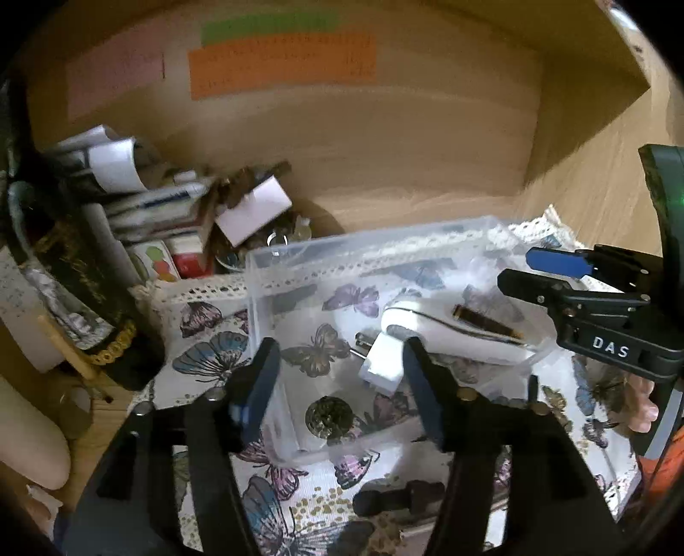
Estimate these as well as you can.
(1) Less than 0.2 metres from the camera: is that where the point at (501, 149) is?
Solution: nope
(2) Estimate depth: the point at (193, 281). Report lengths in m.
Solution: approximately 0.215 metres
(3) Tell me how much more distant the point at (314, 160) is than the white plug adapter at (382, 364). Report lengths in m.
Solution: approximately 0.122 metres
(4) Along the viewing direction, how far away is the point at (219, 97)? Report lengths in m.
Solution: approximately 0.211 metres
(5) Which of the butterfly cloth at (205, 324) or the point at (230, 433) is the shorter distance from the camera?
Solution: the point at (230, 433)
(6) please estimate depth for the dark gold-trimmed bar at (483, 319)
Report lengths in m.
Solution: approximately 0.225 metres
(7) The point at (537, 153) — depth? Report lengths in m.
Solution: approximately 0.337 metres
